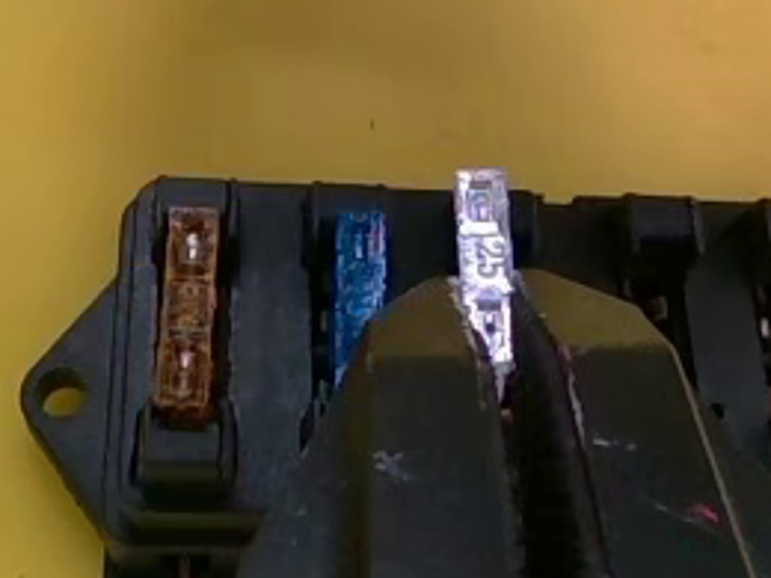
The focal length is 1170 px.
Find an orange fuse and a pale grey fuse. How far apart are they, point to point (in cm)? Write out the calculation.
Orange fuse: pixel (188, 339), depth ≈ 11.4 cm
Pale grey fuse: pixel (475, 238), depth ≈ 10.5 cm
Offset in the image plane ≈ 2.9 cm
Depth offset = 11.4 - 10.5 = 0.9 cm
Distance = √(offset in the image plane² + depth offset²) = √(2.9² + 0.9²) = 3.0 cm
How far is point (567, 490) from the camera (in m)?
0.068
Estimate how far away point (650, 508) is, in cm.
6.5
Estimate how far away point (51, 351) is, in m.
0.129
